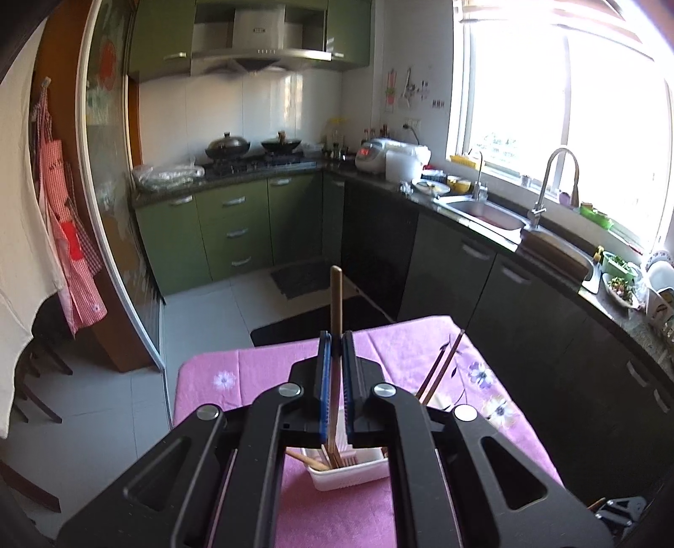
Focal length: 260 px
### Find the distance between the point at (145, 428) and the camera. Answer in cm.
It's about 83 cm away.

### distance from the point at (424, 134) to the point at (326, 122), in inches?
About 39 in, straight-line.

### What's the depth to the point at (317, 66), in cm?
About 161 cm from the camera.

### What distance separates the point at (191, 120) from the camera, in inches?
It's roughly 57 in from the lens.

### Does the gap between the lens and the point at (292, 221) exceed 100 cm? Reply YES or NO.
YES.

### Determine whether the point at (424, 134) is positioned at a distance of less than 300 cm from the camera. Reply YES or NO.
YES.

